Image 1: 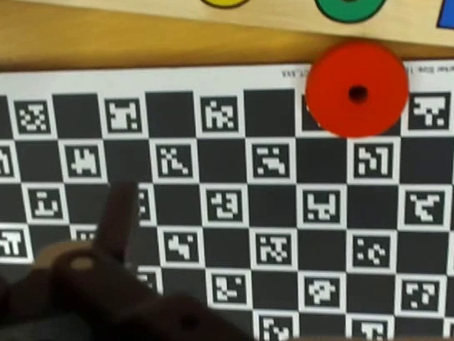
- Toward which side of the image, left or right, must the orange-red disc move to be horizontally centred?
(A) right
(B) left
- (B)
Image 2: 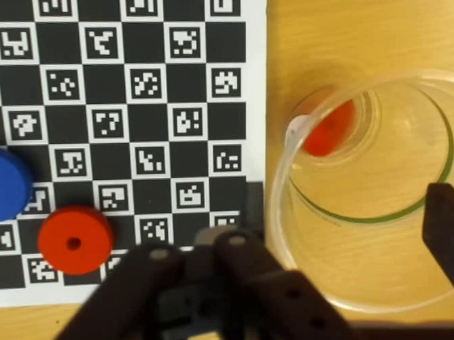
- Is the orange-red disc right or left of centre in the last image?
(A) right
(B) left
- (B)
